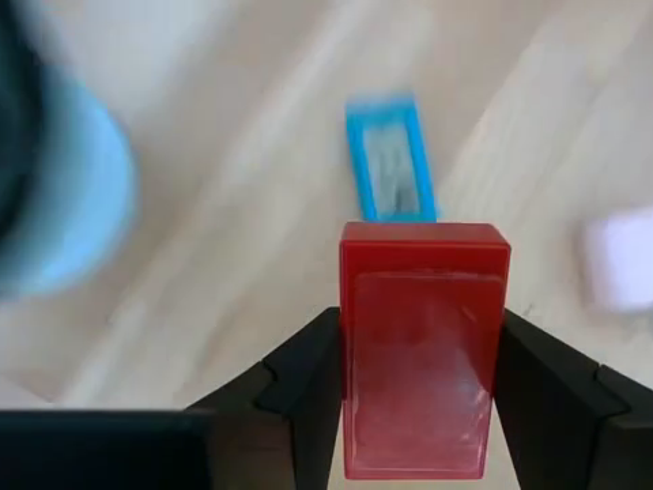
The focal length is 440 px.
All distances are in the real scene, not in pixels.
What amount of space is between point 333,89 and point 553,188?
121 millimetres

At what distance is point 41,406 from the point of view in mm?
209

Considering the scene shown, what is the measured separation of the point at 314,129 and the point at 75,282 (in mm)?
129

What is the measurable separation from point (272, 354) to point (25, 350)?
0.182 metres

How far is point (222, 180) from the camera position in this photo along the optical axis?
21.5cm

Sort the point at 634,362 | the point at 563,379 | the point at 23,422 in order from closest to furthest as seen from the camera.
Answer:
the point at 23,422 < the point at 563,379 < the point at 634,362

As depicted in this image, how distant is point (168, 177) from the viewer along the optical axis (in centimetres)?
21.5

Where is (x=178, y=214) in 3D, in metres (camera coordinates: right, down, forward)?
(-0.068, -0.014, 0.214)

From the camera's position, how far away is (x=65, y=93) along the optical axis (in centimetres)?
20.8

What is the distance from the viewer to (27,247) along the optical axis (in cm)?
19.8

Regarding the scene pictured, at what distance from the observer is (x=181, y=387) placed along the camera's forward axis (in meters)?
0.208

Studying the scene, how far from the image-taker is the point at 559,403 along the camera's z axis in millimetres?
63

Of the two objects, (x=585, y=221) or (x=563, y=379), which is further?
(x=585, y=221)

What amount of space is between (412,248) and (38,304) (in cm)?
19.6

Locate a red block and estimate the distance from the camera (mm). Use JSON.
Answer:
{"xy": [423, 346], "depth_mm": 87}

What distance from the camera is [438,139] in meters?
0.215

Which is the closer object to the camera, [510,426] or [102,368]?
[510,426]

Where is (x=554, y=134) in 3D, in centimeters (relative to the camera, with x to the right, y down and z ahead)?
(11.7, -5.7, 21.5)
